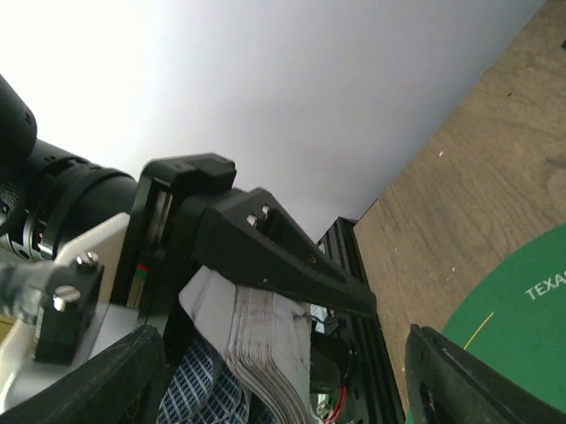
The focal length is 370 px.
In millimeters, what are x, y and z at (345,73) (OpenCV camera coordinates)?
(100, -224, 590)

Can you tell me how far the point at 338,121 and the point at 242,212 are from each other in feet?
1.742

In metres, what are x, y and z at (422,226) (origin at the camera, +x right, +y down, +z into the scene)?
(0.195, 0.020, 0.511)

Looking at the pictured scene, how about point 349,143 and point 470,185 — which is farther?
point 349,143

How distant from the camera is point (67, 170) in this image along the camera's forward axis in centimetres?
16.4

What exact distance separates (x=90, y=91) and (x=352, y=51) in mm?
431

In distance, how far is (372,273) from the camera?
0.571 m

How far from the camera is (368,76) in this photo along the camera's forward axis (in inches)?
23.34

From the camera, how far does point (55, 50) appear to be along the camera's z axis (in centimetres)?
55.9

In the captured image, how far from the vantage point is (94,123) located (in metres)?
0.631

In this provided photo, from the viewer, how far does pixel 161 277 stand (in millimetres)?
137

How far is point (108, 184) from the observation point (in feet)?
0.536

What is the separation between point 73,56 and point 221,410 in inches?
24.49

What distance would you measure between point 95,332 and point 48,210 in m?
0.084

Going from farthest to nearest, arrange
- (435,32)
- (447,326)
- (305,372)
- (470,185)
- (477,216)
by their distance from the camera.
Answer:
(435,32) → (470,185) → (477,216) → (447,326) → (305,372)

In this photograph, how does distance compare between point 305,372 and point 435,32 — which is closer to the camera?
point 305,372

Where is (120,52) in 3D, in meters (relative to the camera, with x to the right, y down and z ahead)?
(-0.252, -0.247, 0.563)

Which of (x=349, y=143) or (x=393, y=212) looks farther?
(x=349, y=143)

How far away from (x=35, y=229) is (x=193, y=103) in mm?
499

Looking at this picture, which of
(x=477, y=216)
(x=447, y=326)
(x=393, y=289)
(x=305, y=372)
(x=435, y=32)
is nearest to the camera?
(x=305, y=372)

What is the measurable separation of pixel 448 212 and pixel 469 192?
0.121 feet

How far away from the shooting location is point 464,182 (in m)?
0.469

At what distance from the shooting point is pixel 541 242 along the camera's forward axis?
1.126 ft
